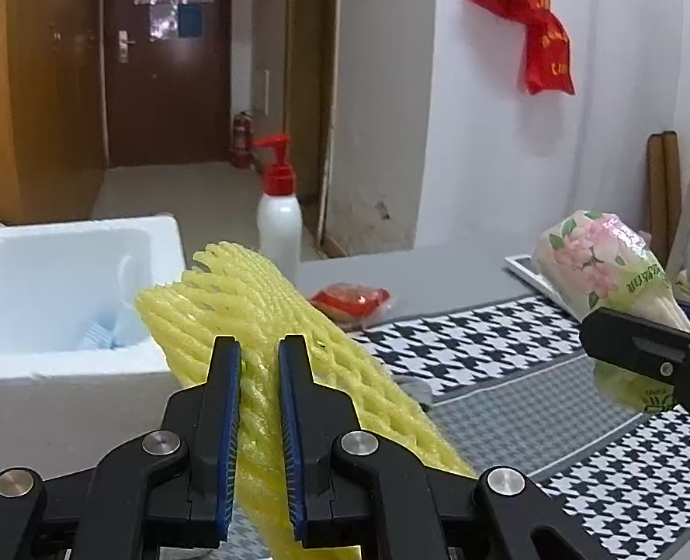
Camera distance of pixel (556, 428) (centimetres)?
Somewhere near 39cm.
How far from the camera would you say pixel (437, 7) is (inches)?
50in or so.
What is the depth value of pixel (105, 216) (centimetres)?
259cm or so.
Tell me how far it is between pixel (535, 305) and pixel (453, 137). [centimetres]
I get 106cm.
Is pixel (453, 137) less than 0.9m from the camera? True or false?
false
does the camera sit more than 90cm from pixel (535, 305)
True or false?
false
